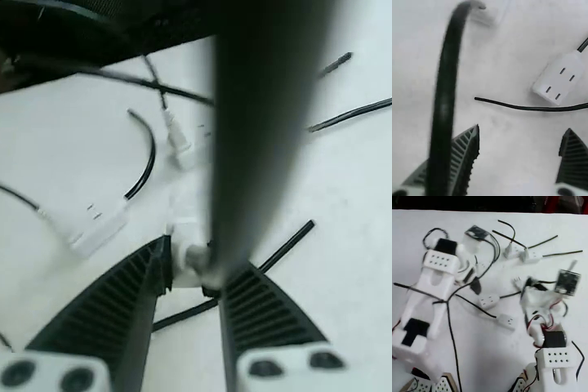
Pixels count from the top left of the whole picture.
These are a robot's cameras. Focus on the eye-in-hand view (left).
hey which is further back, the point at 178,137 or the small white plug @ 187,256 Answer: point at 178,137
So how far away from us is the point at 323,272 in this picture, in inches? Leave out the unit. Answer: 9.0
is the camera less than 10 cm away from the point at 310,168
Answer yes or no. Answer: No
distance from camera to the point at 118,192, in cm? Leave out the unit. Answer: 30.8
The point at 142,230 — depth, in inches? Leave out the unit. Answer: 11.1
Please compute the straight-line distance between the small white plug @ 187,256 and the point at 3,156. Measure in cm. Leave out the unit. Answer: 32.8
